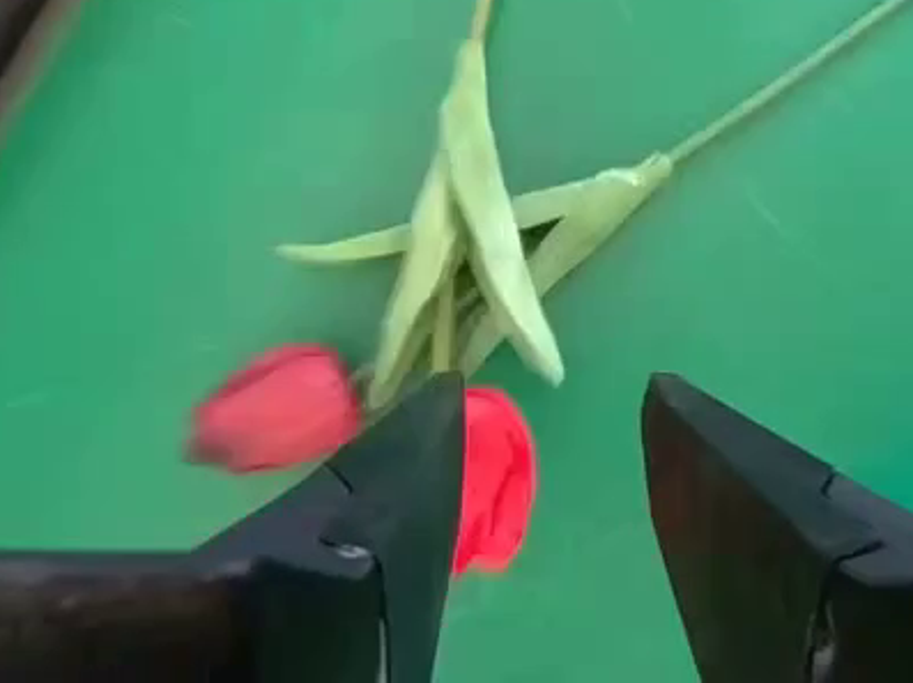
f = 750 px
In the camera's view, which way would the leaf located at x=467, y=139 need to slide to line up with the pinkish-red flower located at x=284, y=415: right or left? Left
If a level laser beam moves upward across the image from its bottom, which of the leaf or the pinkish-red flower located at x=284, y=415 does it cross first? The pinkish-red flower
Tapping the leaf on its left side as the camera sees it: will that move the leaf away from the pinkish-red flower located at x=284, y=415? Yes
